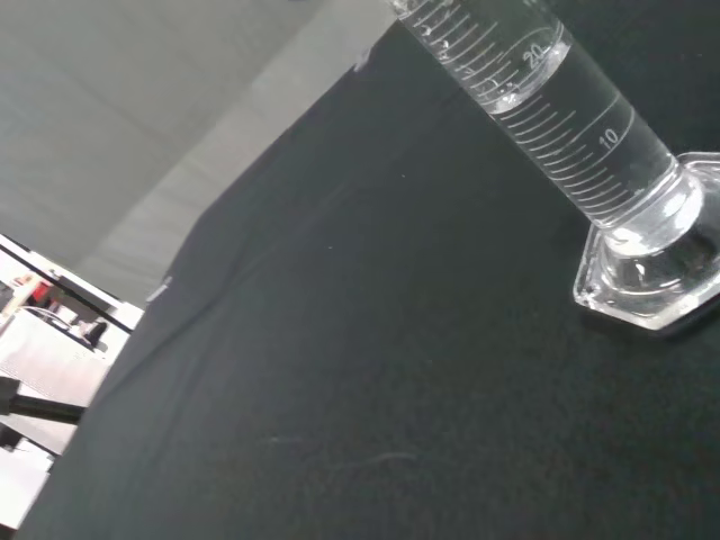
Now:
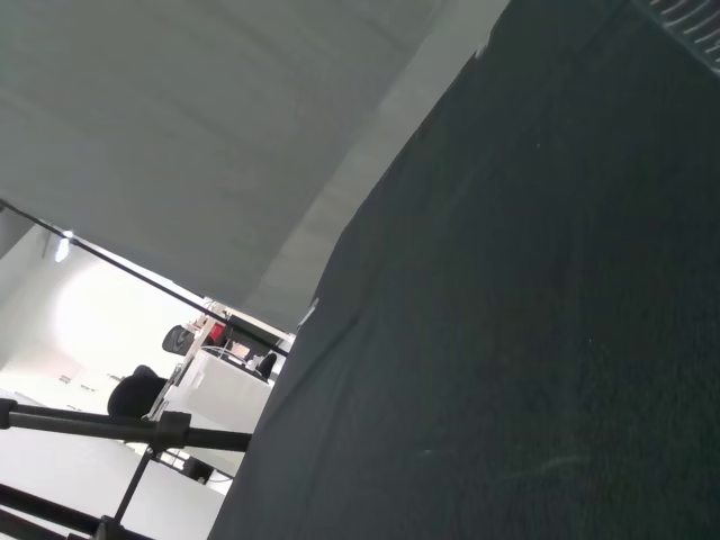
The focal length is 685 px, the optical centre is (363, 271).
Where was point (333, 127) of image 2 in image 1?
[201, 100]
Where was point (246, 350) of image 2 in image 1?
[73, 314]
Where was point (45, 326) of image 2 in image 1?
out of view
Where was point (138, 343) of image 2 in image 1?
out of view
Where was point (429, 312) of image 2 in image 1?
[288, 310]
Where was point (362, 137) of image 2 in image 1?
[230, 116]
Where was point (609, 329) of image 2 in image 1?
[442, 350]
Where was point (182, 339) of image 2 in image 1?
[2, 294]
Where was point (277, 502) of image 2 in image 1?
[113, 476]
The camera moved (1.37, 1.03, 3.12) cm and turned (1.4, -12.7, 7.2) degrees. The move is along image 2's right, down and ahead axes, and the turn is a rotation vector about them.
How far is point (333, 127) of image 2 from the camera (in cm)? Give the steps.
In image 1: (201, 100)
Lens distortion: small
Without the rotation = (201, 100) rotated by (-1.4, 12.7, -7.2) degrees = (338, 134)
Disparity in y = 134 − 127 = 7 px, too small to triangulate
Depth ≈ 168.2 cm
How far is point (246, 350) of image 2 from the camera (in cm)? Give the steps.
In image 1: (73, 314)
Lens distortion: small
Without the rotation = (73, 314) rotated by (-1.4, 12.7, -7.2) degrees = (246, 352)
Disparity in y = 352 − 350 = 2 px, too small to triangulate
Depth ≈ 384.9 cm
